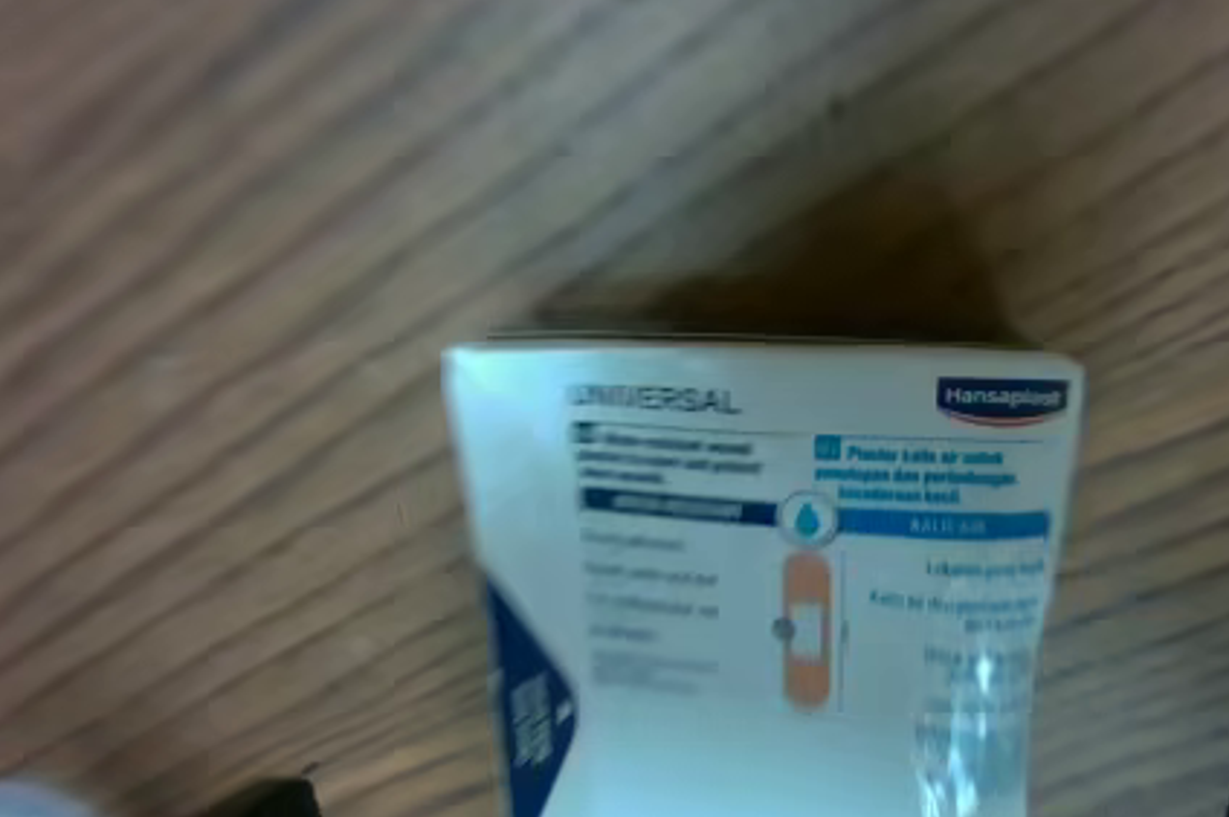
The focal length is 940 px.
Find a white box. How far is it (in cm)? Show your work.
Location: (769, 511)
Edge pixels: (497, 676), (1030, 676)
Size in the image = 1030 − 497 = 533 px
True size ≈ 7.4 cm
Depth = focal length × true size / size in the image = 940 × 7.4 / 533 = 13.1 cm
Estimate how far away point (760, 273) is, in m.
0.15
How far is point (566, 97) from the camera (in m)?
0.14
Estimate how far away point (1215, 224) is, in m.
0.14
